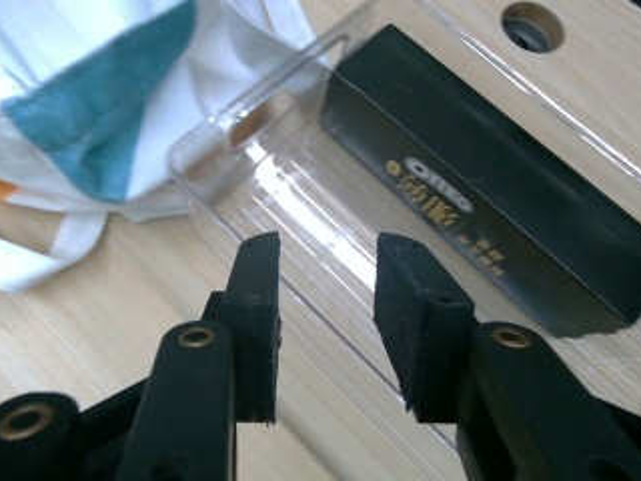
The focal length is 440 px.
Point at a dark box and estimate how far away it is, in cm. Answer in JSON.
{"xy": [543, 235], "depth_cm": 20.2}
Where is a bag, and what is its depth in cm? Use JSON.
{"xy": [37, 97], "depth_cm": 15.0}
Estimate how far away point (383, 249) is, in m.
0.101
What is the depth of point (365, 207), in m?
0.262
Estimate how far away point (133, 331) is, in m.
0.228
